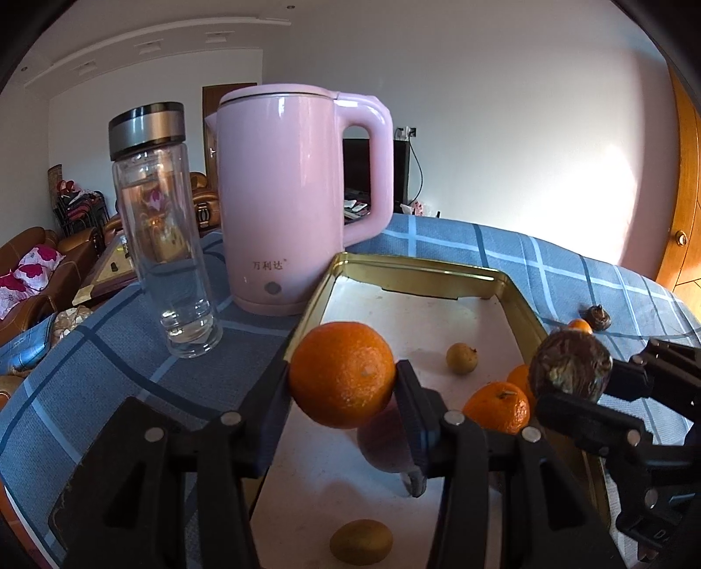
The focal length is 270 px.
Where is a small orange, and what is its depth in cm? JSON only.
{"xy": [341, 366], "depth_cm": 9.6}
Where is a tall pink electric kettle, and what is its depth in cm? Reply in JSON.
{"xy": [278, 135], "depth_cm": 19.1}
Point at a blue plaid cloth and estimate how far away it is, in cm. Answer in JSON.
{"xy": [115, 356], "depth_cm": 18.4}
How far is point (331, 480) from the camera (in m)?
0.129
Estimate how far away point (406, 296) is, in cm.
29.4
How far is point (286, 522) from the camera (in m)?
0.104
